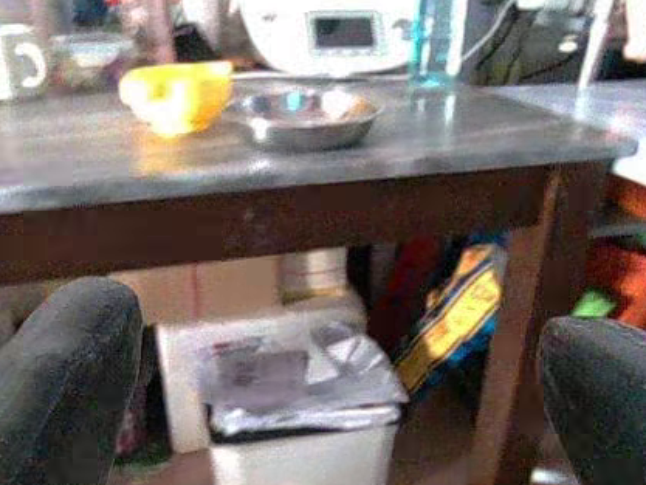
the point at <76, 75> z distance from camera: 33.7 inches
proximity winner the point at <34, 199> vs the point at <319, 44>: The point at <34, 199>
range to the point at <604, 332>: 3.6 inches
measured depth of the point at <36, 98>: 32.6 inches
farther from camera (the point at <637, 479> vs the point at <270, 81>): The point at <270, 81>
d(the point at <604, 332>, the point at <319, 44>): 35.9 inches
